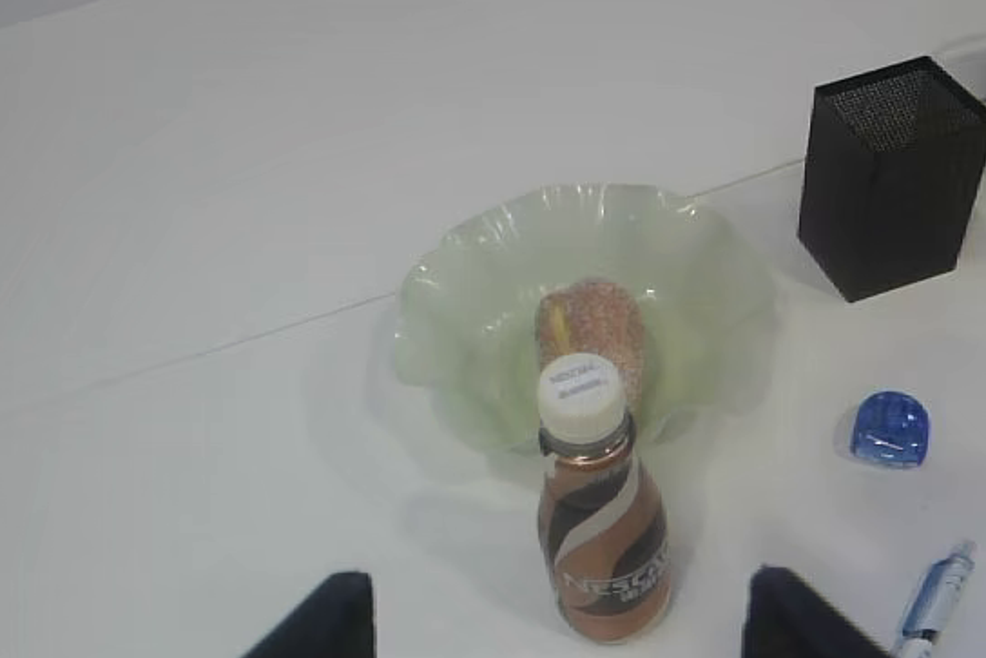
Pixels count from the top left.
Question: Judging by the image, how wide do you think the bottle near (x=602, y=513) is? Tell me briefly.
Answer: The estimated width of the bottle near (x=602, y=513) is 4.8 cm.

